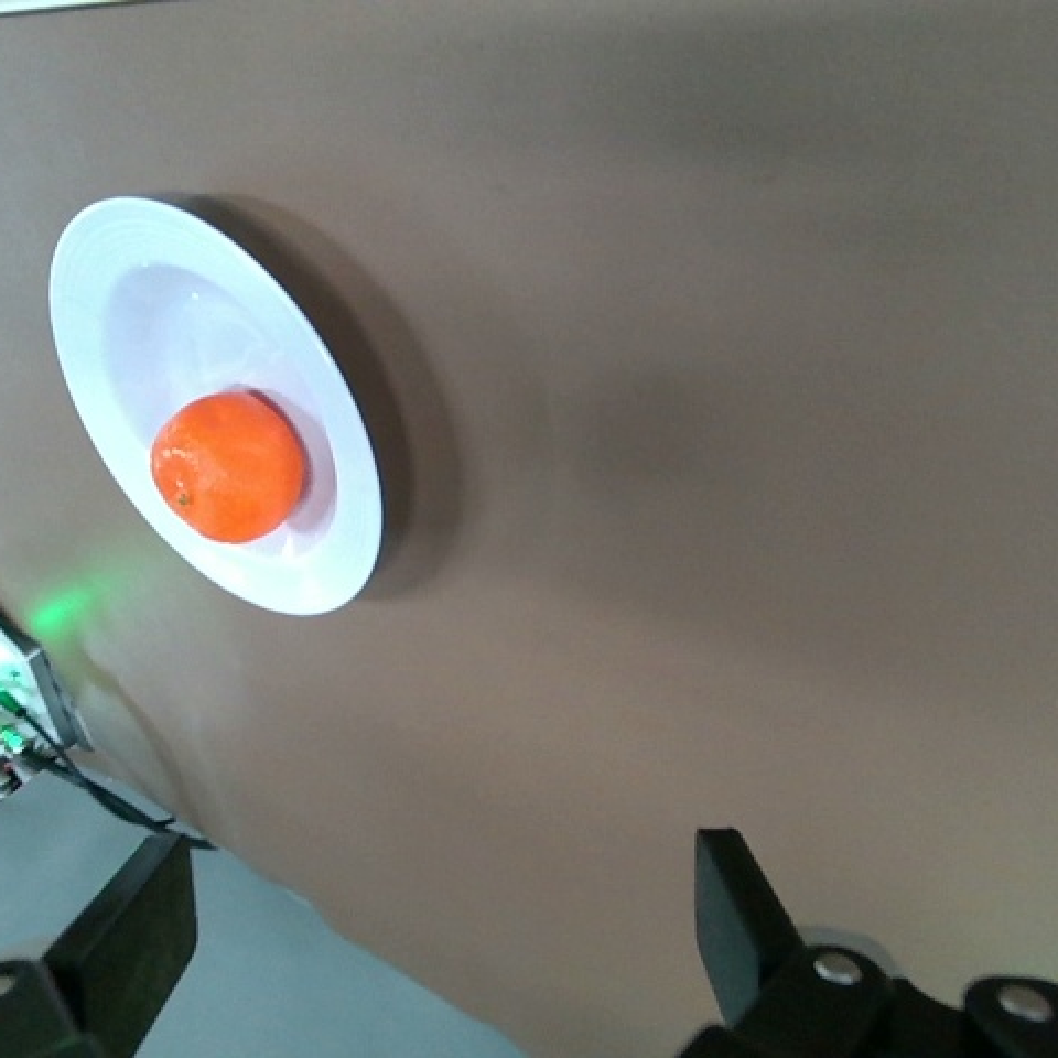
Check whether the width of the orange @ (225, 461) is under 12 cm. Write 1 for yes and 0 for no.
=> 1
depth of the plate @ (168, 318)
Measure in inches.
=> 16.6 in
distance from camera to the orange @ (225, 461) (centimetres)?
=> 39.4 cm
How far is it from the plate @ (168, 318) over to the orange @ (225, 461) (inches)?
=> 3.4 in
